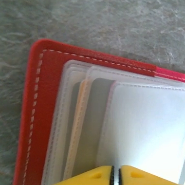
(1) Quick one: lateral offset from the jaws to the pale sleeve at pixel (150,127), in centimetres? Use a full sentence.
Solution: The arm's lateral step to align the jaws with the pale sleeve at pixel (150,127) is 1.8 centimetres to the right.
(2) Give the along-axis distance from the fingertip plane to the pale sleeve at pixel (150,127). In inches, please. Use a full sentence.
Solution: In the gripper's forward direction, the gap from the tips to the pale sleeve at pixel (150,127) measures 0.6 inches.
